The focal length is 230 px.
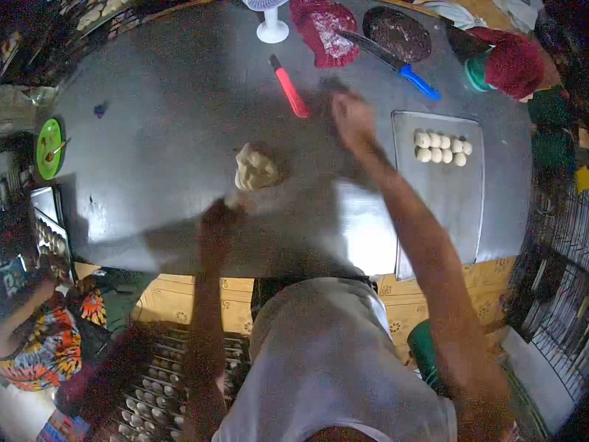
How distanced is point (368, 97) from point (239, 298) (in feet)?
4.87

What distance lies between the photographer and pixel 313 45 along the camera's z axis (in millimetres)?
429

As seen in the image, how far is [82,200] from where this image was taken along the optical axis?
0.50 m

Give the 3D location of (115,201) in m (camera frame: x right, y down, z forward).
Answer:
(-0.527, -0.059, 0.513)

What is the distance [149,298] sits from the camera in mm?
1579

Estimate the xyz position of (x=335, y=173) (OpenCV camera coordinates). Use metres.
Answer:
(0.094, -0.109, 0.507)

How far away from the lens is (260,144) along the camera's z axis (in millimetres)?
480

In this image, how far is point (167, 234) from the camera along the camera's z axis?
21.12 inches

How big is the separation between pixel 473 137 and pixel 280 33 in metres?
0.59

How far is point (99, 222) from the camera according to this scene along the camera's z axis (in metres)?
0.52

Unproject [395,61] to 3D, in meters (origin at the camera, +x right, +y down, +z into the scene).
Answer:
(0.252, -0.384, 0.408)

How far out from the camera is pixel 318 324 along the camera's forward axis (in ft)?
1.33

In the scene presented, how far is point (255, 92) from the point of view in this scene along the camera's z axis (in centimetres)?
45.5

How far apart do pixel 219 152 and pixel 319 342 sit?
45.1 cm

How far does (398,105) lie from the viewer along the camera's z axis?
0.46 metres
